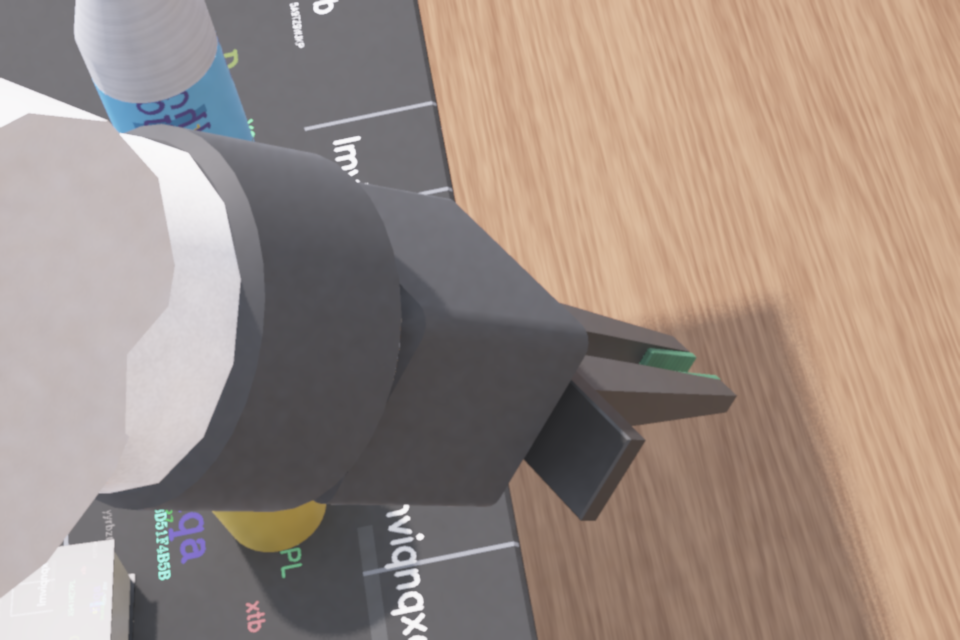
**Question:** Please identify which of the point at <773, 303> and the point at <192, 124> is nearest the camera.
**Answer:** The point at <192, 124>.

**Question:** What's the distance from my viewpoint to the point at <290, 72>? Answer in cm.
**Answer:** ~102.4 centimetres.

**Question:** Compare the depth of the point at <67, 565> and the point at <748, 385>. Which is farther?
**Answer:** The point at <748, 385>.

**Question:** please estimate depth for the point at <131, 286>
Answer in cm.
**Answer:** ~31.9 centimetres.

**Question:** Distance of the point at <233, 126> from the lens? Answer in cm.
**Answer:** ~90.9 centimetres.

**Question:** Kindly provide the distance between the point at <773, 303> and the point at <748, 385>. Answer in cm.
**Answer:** ~8.7 centimetres.

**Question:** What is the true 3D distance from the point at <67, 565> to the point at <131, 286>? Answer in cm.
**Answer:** ~53.6 centimetres.

